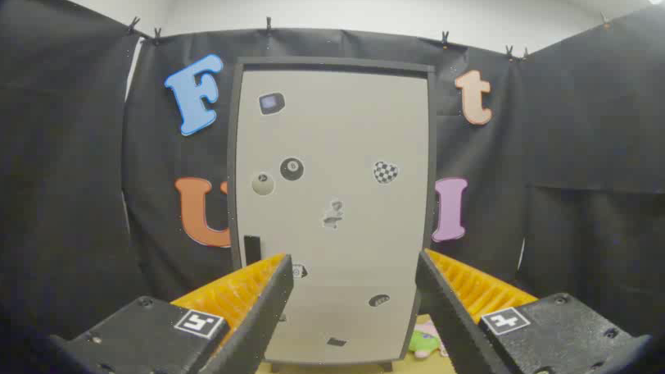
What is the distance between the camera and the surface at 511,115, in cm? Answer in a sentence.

The distance from the camera to the surface at 511,115 is 105.7 centimeters.

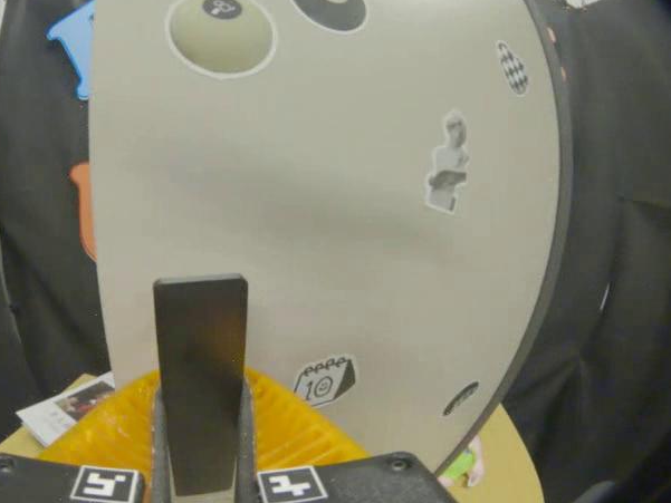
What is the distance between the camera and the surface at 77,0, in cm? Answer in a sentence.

The distance from the camera to the surface at 77,0 is 56.8 centimeters.

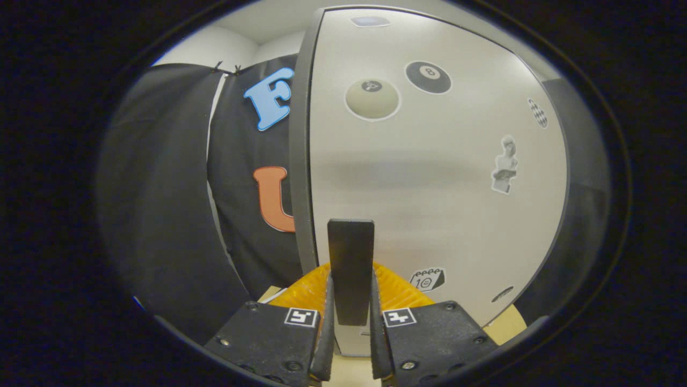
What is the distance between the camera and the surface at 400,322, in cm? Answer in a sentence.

The distance from the camera to the surface at 400,322 is 5.6 centimeters.

